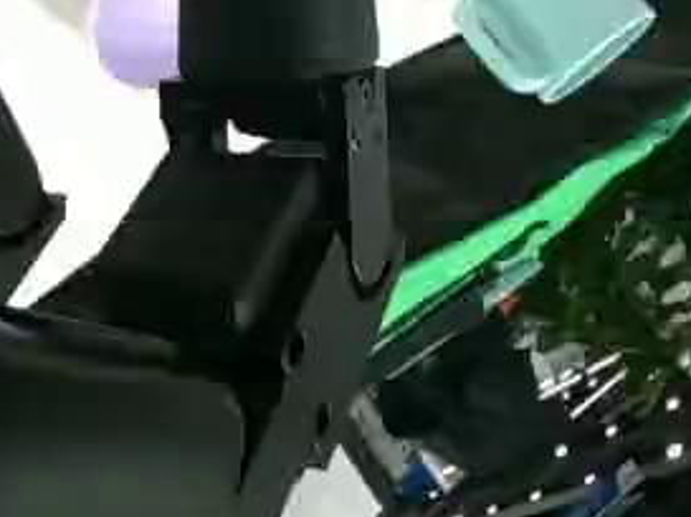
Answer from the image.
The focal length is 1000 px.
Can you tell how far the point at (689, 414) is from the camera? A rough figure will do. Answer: ~4887 millimeters
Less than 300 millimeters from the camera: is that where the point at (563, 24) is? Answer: no
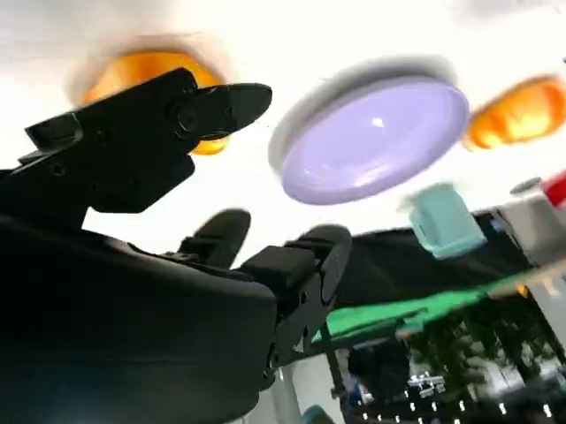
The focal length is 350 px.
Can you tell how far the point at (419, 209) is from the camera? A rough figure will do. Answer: ~545 millimeters
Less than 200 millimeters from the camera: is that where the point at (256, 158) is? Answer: no
